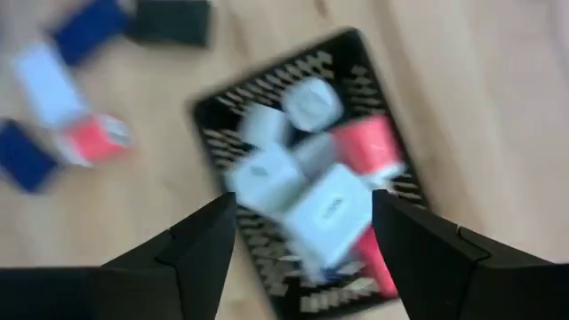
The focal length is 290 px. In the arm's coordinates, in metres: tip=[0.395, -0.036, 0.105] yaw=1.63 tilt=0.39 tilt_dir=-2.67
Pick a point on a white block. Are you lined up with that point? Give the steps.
White block: pixel (326, 220)
Where the gripper would land: (318, 193)
Error right in the image ≈ 0.005 m
Error up in the image ≈ -0.015 m
Image right, in the arm's axes = (cos(yaw), sin(yaw)) = (cos(1.63), sin(1.63)) = (-0.059, 0.998)
Image up, in the arm's axes = (-sin(yaw), cos(yaw)) = (-0.998, -0.059)
Move = error right × image right + error up × image up = 0.005 × (-0.059, 0.998) + (-0.015) × (-0.998, -0.059) = (0.015, 0.006) m
Target = tip + move = (0.395, -0.036) + (0.015, 0.006) = (0.410, -0.030) m
Length of the move = √(0.015² + 0.006²) = 0.016 m
Lined up (within 0.02 m)? 0.016 < 0.02, so yes
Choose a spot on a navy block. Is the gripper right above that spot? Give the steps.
Navy block: pixel (28, 164)
Where the gripper would land: (318, 193)
Error right in the image ≈ -0.235 m
Error up in the image ≈ 0.013 m
Image right, in the arm's axes = (cos(yaw), sin(yaw)) = (cos(1.63), sin(1.63)) = (-0.059, 0.998)
Image up, in the arm's axes = (-sin(yaw), cos(yaw)) = (-0.998, -0.059)
Move = error right × image right + error up × image up = -0.235 × (-0.059, 0.998) + 0.013 × (-0.998, -0.059) = (0.001, -0.235) m
Target = tip + move = (0.395, -0.036) + (0.001, -0.235) = (0.396, -0.271) m
Length of the move = √(0.001² + (-0.235)²) = 0.235 m
Lined up (within 0.02 m)? 0.235 ≥ 0.02, so no
